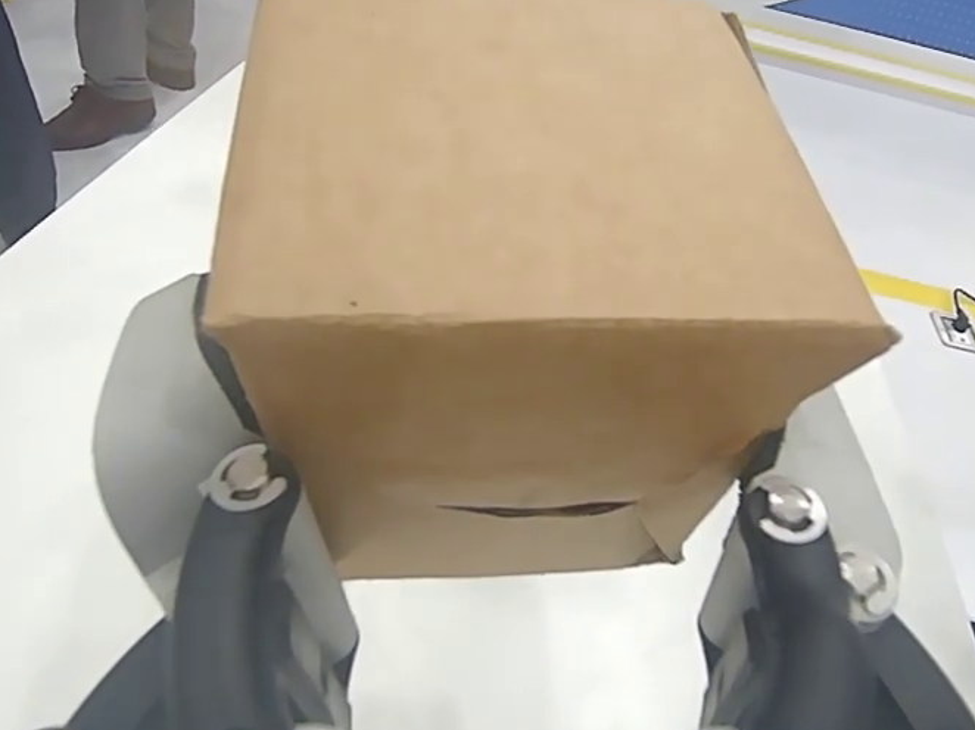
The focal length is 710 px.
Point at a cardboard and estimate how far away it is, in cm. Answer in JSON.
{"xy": [528, 265], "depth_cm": 8.0}
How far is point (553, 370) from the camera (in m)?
0.083
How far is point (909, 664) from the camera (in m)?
0.081
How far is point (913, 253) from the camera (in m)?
1.908
